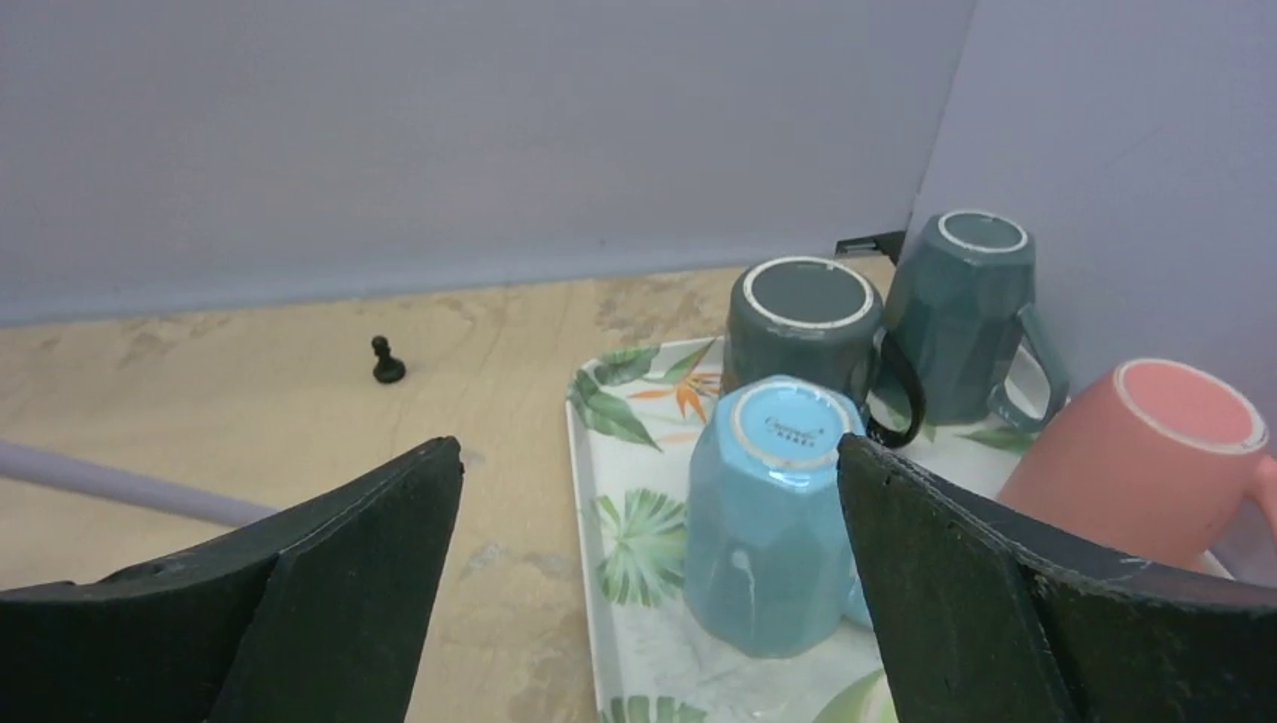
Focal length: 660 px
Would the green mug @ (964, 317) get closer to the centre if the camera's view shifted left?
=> No.
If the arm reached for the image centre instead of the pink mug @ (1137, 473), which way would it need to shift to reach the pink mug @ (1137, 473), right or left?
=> Right.
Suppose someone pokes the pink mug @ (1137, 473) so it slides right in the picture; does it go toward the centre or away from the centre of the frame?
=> Away from the centre.
